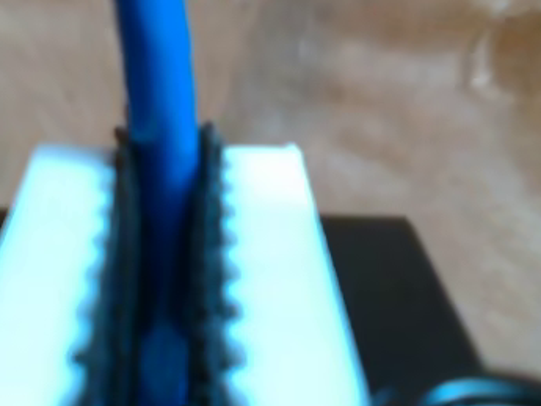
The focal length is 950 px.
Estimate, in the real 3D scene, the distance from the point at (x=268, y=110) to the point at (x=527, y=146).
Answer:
4.2 centimeters
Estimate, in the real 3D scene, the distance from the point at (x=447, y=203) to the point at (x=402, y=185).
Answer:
0.8 centimeters
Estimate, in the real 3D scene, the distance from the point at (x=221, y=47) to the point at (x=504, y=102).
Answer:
4.6 centimeters
